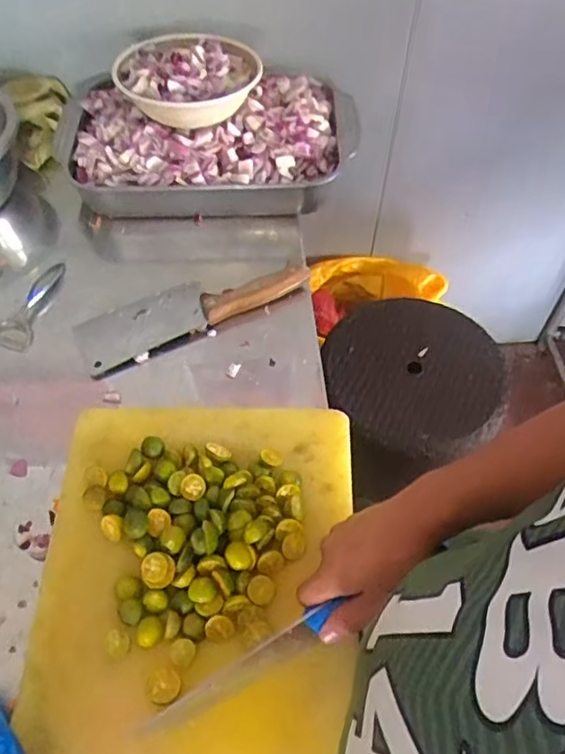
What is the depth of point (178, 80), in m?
0.813
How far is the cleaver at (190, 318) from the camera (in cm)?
76.9
